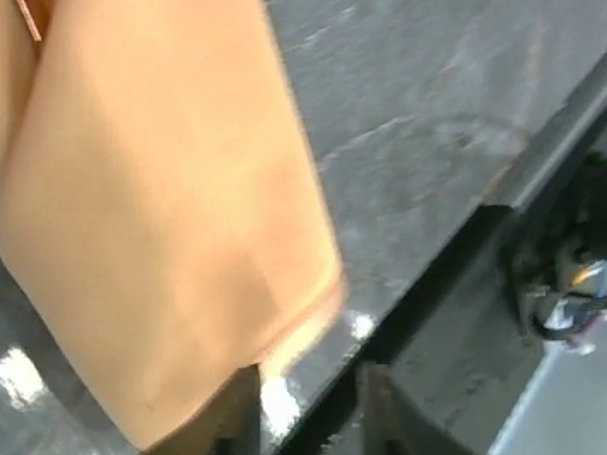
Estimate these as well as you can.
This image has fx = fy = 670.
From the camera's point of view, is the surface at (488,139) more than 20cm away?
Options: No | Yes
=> Yes
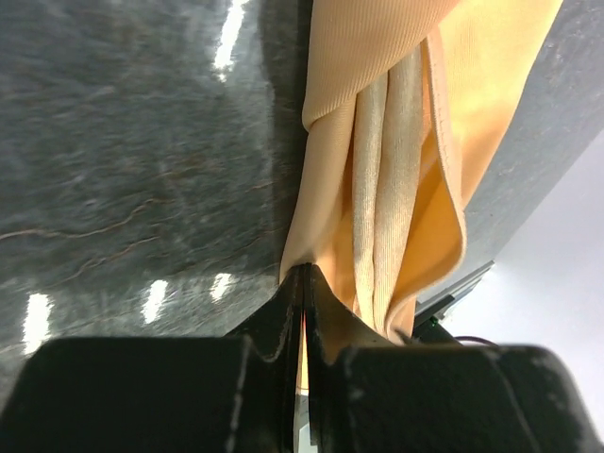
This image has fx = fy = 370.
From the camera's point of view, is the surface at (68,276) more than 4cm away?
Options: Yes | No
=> Yes
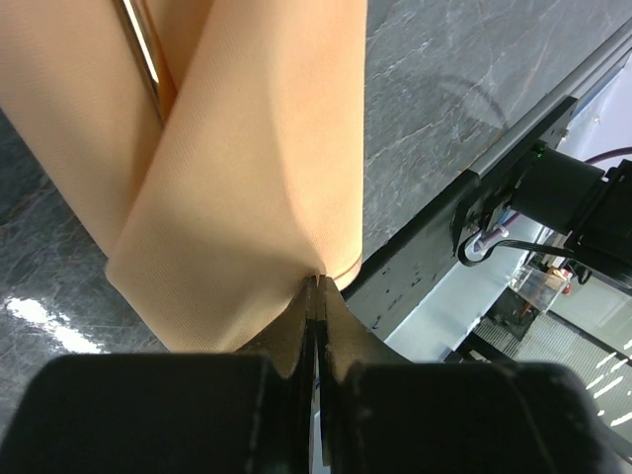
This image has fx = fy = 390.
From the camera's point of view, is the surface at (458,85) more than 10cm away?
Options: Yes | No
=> Yes
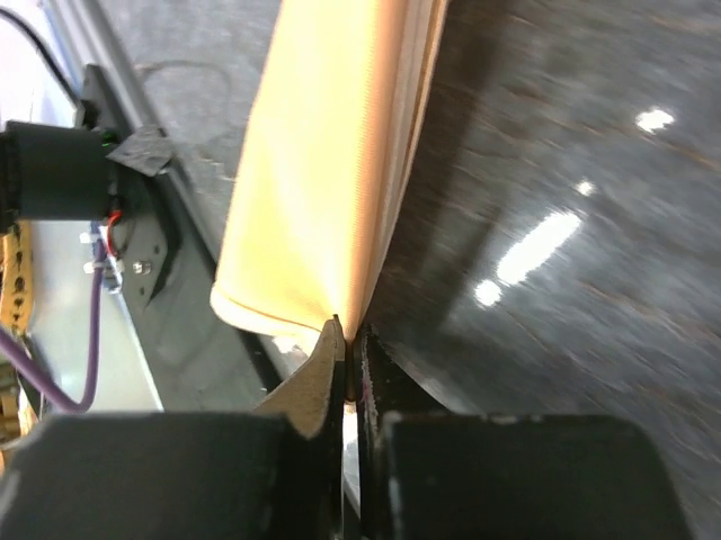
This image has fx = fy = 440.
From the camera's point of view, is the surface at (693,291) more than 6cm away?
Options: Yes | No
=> Yes
